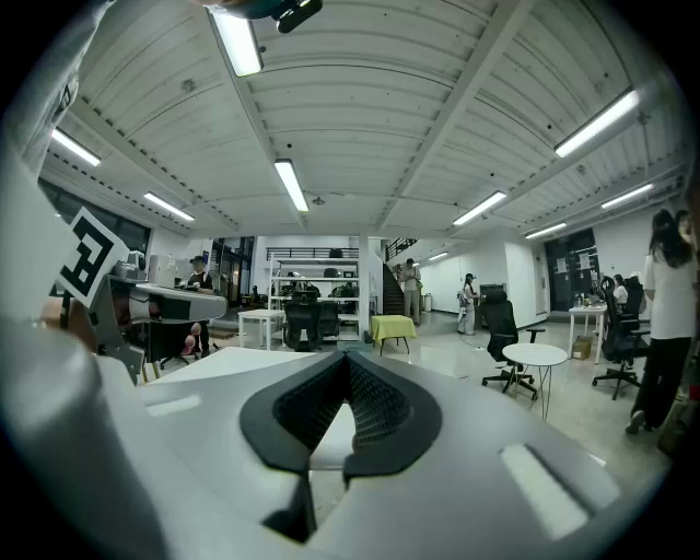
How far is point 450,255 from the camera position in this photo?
543.3 cm

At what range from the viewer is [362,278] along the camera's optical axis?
3891 millimetres

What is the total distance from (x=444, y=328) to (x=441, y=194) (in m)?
3.789

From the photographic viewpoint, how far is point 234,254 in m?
5.492

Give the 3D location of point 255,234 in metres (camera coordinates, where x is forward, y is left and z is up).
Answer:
(4.054, 2.484, 1.023)

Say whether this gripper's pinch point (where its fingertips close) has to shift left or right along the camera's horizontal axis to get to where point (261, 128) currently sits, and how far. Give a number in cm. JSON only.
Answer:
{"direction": "left", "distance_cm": 93.7}

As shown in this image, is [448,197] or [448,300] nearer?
[448,197]

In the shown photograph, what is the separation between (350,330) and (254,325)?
2.911m

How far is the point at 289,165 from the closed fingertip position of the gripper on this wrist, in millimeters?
2089

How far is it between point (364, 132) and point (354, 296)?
3.257 meters

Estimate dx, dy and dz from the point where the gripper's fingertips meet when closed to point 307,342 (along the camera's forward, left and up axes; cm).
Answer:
(199.6, 53.3, -89.9)

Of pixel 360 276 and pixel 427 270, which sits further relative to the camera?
pixel 427 270

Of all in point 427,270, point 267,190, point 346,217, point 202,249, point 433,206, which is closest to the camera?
point 267,190

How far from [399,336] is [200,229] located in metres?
5.917

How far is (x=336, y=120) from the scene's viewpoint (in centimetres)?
139.2

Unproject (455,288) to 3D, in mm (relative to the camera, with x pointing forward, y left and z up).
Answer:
(5197, -3789, -549)

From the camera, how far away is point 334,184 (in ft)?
8.386

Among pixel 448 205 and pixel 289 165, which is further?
pixel 448 205

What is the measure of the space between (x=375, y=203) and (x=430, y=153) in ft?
5.446

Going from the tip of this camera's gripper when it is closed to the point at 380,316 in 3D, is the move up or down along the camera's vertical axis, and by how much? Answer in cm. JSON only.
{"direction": "down", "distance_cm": 82.6}

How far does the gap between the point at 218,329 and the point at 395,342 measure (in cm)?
420.6

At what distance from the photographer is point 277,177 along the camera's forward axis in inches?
80.25

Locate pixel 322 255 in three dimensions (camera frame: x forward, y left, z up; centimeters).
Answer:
(615.2, 96.8, 65.2)

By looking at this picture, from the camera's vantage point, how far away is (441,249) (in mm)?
5321

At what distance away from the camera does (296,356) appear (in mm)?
803

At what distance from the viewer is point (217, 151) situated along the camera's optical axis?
5.044 feet

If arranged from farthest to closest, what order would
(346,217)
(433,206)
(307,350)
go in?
(346,217), (433,206), (307,350)
